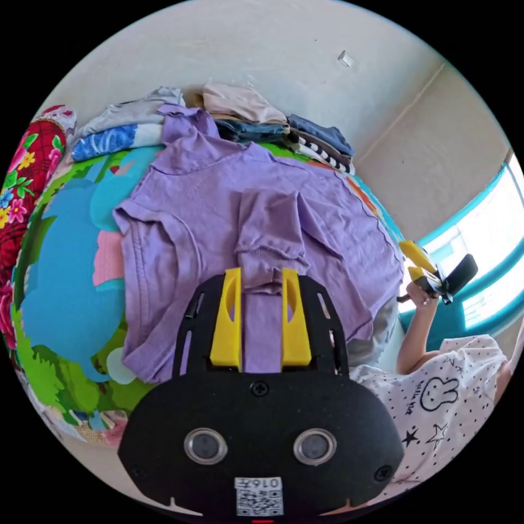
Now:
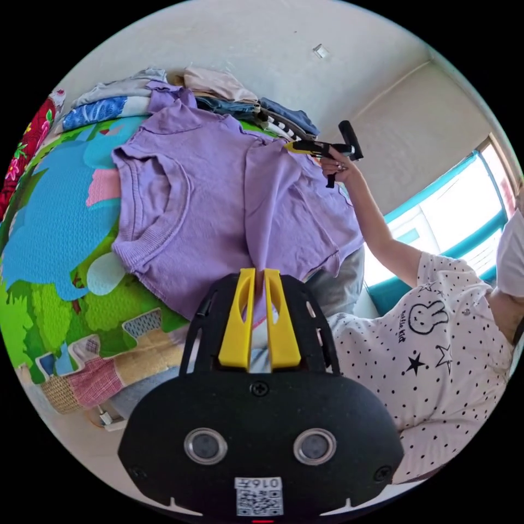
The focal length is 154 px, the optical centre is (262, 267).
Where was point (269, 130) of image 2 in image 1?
[301, 153]
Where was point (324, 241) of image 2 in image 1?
[356, 308]
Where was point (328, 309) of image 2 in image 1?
[352, 358]
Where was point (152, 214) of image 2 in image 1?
[159, 306]
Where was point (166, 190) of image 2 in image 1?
[174, 269]
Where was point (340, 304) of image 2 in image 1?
[365, 355]
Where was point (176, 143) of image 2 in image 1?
[188, 189]
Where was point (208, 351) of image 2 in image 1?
on the gripper
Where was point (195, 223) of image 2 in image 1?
hidden
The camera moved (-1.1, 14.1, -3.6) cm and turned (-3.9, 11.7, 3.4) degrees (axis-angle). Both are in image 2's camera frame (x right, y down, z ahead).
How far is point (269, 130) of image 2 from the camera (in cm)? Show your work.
Same point in image 1: (301, 153)
Lens distortion: too large to triangulate
Depth ≈ 70.2 cm
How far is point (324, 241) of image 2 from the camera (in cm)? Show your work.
Same point in image 1: (356, 308)
Lens distortion: too large to triangulate
Depth ≈ 41.2 cm
